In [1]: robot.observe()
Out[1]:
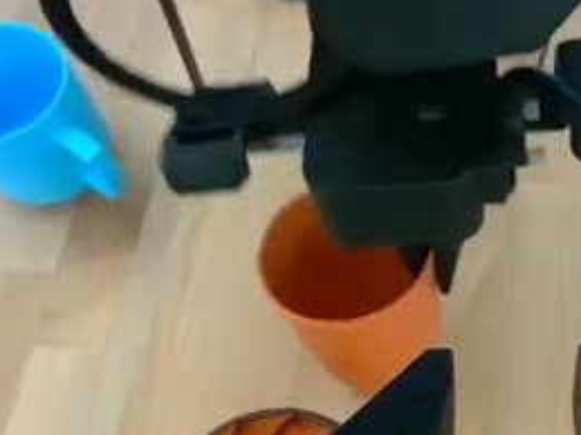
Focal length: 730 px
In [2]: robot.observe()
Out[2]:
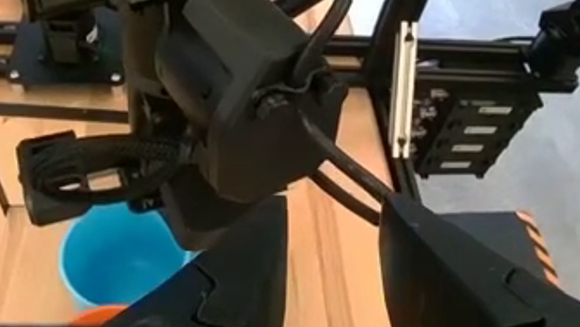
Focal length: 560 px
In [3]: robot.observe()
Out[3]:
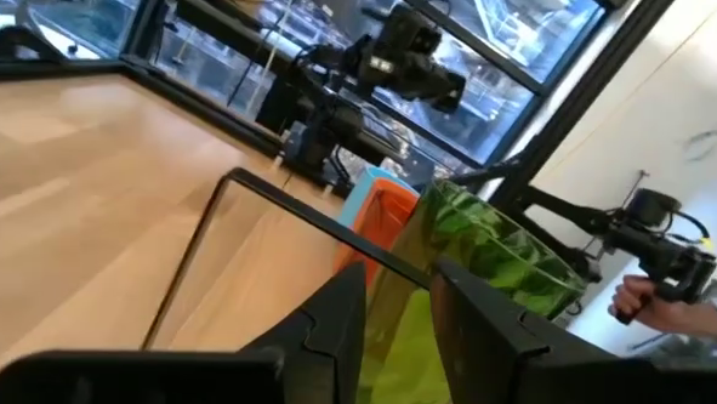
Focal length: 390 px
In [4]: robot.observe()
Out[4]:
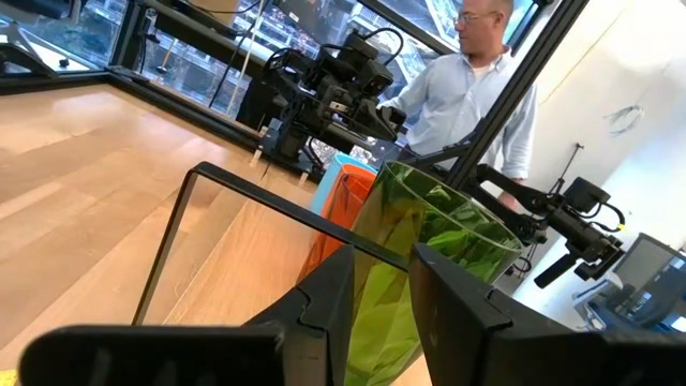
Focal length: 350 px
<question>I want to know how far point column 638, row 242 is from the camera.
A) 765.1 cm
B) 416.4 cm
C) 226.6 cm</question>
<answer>C) 226.6 cm</answer>
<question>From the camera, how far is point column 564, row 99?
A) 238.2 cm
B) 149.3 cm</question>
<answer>A) 238.2 cm</answer>
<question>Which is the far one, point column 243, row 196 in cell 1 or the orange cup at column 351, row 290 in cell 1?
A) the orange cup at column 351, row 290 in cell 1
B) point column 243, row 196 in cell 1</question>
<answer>B) point column 243, row 196 in cell 1</answer>
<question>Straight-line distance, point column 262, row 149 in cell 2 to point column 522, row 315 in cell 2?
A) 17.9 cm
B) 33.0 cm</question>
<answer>A) 17.9 cm</answer>
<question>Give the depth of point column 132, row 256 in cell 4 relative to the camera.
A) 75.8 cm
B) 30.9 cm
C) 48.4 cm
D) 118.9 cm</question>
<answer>B) 30.9 cm</answer>
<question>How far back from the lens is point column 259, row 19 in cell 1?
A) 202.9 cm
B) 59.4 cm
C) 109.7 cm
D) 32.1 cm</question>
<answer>B) 59.4 cm</answer>
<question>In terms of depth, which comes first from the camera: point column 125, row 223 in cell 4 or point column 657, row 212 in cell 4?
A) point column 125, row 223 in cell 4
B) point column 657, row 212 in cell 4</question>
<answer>A) point column 125, row 223 in cell 4</answer>
